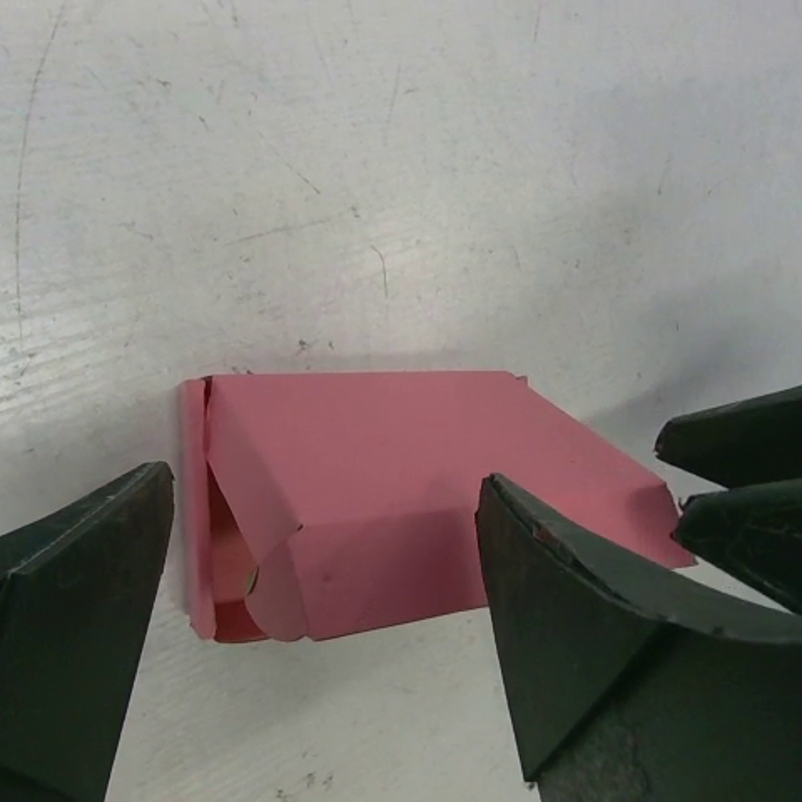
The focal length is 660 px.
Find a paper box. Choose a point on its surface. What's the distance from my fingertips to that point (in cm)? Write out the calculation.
Where the fingertips would meet: at (322, 484), depth ≈ 14.9 cm
Paper box: at (331, 485), depth ≈ 16.6 cm
Forward = object depth − fingertip depth = 16.6 − 14.9 = 1.7 cm
Right of the fingertips ≈ 0.2 cm
Down from the fingertips ≈ 0.2 cm
Total distance = √(forward² + right² + down²) = √(1.7² + 0.2² + 0.2²) = 1.7 cm
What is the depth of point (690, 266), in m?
0.338
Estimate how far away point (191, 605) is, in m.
0.224
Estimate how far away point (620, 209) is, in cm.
31.7
